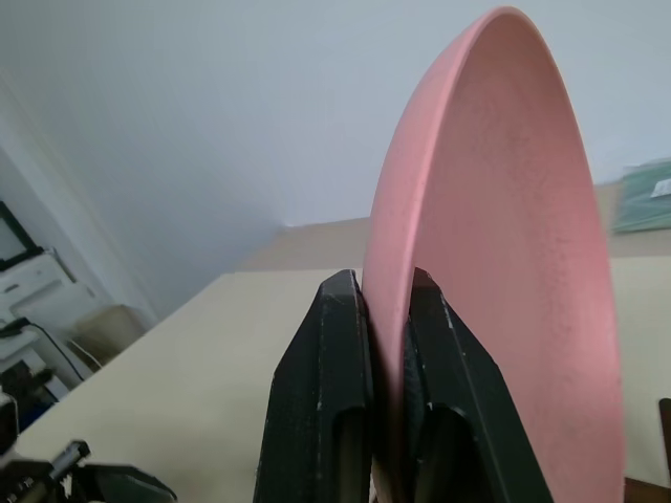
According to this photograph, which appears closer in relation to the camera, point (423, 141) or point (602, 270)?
point (423, 141)

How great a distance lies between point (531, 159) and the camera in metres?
0.172

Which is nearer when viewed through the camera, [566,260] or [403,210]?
[403,210]

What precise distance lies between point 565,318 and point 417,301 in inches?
6.25

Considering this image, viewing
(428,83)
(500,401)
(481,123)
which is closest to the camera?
(500,401)

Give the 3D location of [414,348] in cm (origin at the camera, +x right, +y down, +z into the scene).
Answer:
(1.3, 1.5, 6.4)

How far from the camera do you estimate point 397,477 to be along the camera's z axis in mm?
64

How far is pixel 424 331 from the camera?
0.066 m

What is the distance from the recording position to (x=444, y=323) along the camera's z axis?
2.66 inches

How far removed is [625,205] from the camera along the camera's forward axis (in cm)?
47.0

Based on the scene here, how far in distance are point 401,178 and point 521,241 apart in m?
0.126

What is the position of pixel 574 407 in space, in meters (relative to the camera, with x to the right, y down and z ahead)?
(0.110, 0.070, 0.185)

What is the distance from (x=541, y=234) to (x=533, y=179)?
0.027 meters

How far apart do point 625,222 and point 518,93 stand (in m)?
0.390

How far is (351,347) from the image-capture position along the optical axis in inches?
2.49

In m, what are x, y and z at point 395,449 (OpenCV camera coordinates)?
(0.010, 0.031, 0.064)

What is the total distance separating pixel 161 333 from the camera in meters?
0.769

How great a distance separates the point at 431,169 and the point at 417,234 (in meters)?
0.011

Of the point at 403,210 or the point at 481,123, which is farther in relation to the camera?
the point at 481,123

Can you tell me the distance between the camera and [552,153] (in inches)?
6.92

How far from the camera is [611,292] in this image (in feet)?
0.637

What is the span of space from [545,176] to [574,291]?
0.192 feet

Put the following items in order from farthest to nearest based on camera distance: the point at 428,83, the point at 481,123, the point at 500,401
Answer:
the point at 481,123 → the point at 428,83 → the point at 500,401
